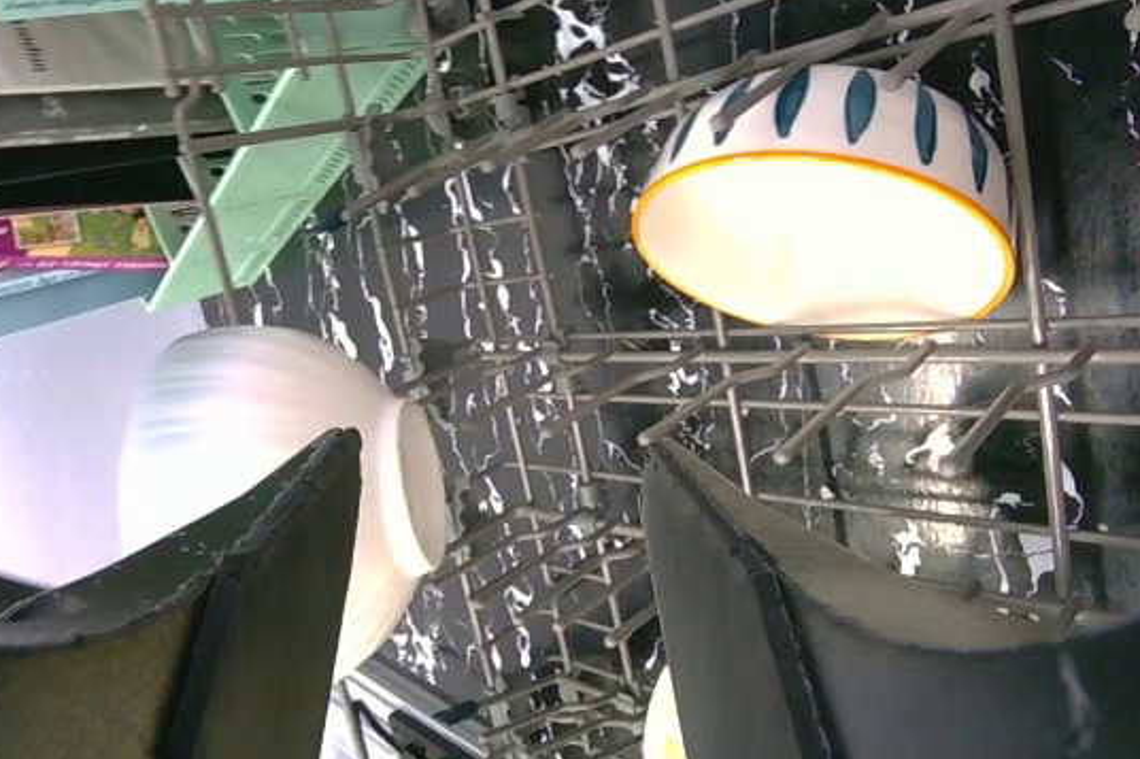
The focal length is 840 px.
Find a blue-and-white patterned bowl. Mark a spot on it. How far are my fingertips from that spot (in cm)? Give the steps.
Where the fingertips would meet: pixel (494, 453), depth ≈ 14.9 cm
Blue-and-white patterned bowl: pixel (851, 203), depth ≈ 27.2 cm
Forward = object depth − fingertip depth = 27.2 − 14.9 = 12.3 cm
Right of the fingertips ≈ 11.6 cm
Down from the fingertips ≈ -6.6 cm
Distance = √(forward² + right² + down²) = √(12.3² + 11.6² + (-6.6)²) = 18.1 cm
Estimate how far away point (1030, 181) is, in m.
0.253
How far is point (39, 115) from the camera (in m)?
0.407
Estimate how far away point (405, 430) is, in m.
0.238
